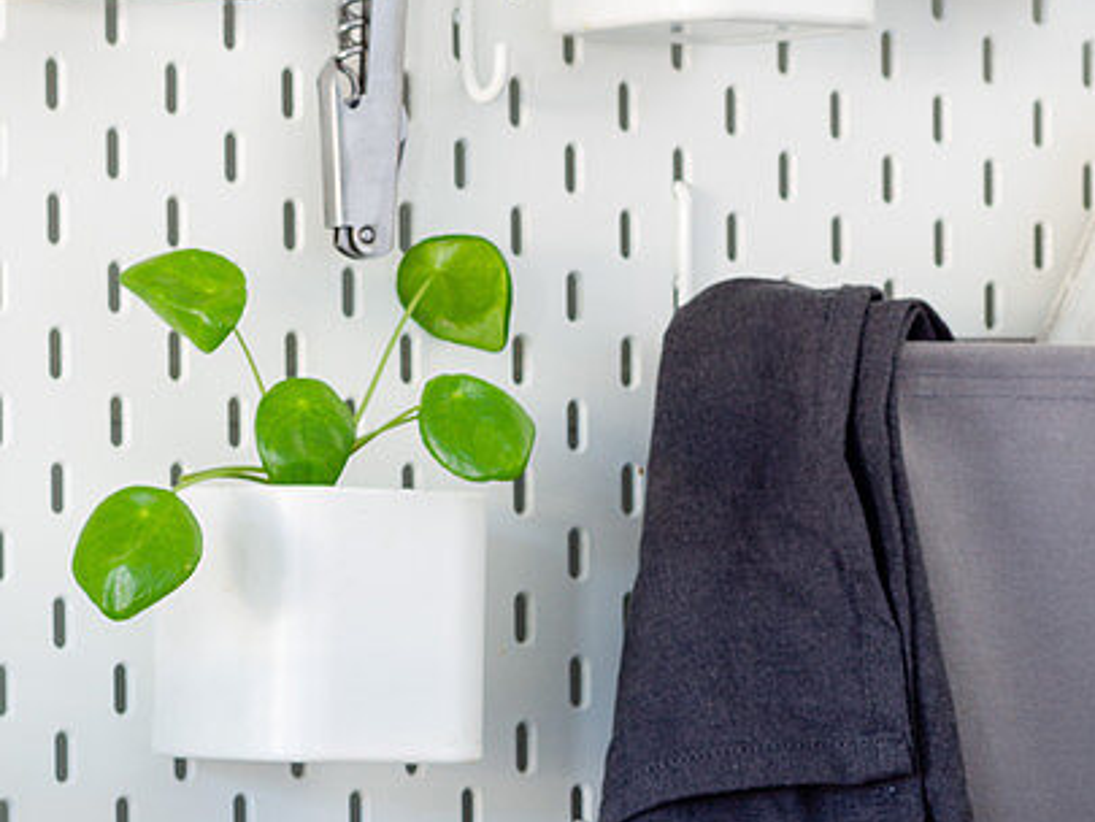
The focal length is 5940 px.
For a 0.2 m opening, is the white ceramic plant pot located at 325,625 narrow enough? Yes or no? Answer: yes
